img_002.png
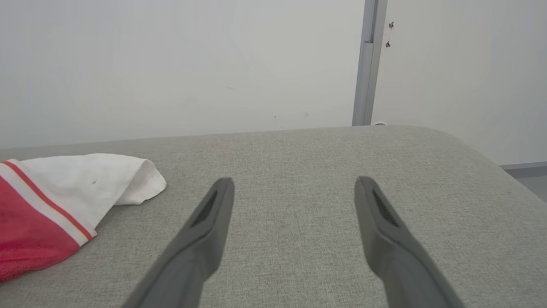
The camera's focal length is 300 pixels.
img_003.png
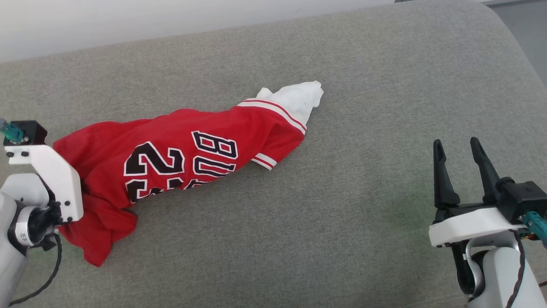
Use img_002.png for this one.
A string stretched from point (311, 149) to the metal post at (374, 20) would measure 34 cm.
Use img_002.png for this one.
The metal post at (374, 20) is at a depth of 55 cm.
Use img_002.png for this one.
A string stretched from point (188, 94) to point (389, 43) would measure 42 cm.
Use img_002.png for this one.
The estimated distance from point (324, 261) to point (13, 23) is 59 cm.
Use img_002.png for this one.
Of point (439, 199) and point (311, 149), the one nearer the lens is point (439, 199).
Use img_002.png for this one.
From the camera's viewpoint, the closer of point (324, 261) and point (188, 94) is point (324, 261).
